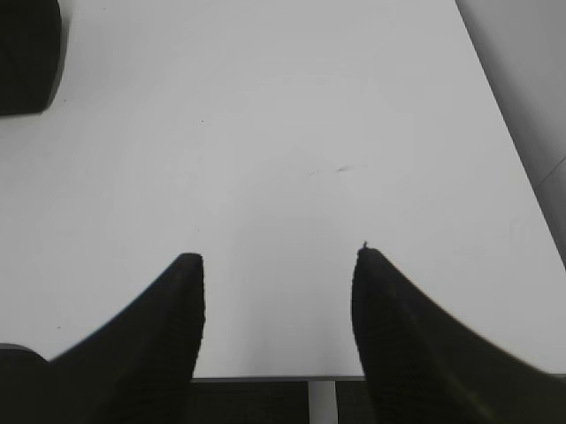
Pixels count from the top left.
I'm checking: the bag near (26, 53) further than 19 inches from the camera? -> Nope.
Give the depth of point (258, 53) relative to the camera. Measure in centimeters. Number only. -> 34.7
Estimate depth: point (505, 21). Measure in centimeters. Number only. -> 36.6
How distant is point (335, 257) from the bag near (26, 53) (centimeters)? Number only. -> 24.4
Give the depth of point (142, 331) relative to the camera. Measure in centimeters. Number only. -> 7.9
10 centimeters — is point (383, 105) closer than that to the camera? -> Nope.
